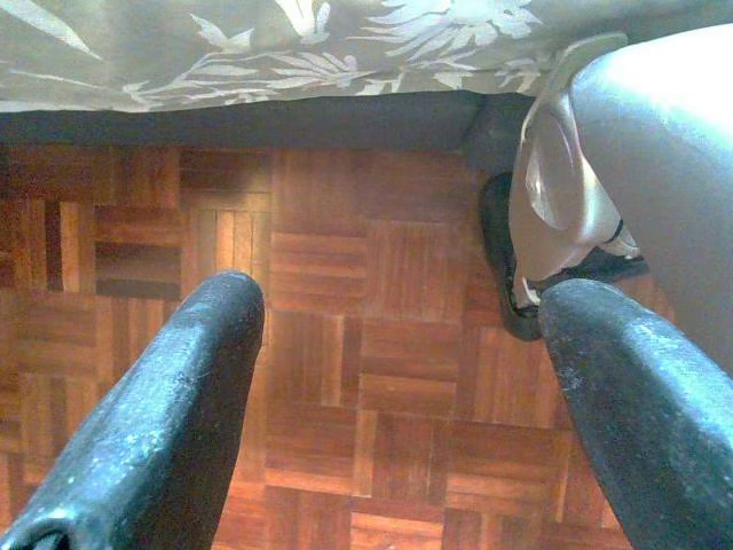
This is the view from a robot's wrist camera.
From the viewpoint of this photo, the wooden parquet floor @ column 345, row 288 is 65cm away.
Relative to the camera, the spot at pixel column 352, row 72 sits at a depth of 28cm.
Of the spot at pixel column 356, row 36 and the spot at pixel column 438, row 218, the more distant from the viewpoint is the spot at pixel column 438, row 218.
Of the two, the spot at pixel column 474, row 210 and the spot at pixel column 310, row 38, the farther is the spot at pixel column 474, row 210.
